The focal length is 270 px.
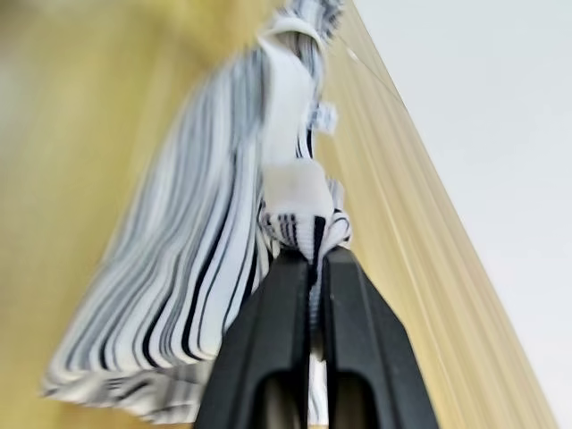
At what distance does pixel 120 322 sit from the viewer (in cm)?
14.3

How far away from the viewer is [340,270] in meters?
0.070

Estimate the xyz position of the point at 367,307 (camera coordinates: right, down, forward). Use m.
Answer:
(0.018, 0.018, 0.063)

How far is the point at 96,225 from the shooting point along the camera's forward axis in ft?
0.638

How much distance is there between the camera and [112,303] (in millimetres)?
151

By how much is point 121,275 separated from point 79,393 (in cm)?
6.3

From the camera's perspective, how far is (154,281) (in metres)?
0.155

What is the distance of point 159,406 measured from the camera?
16.0cm

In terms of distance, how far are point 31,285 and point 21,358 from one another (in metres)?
0.040

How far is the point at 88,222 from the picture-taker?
0.192m

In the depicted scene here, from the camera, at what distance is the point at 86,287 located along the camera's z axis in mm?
174

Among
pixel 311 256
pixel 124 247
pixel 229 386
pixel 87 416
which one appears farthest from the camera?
pixel 124 247

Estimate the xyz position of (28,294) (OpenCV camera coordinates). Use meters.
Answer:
(-0.150, 0.037, 0.154)

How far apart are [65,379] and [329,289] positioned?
15.8cm

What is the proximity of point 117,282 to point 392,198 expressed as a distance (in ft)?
1.718

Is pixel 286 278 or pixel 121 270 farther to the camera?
pixel 121 270

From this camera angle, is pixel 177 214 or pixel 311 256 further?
pixel 177 214

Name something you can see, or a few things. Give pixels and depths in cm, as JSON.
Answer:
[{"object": "cloth", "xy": [307, 227], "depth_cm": 8.1}]
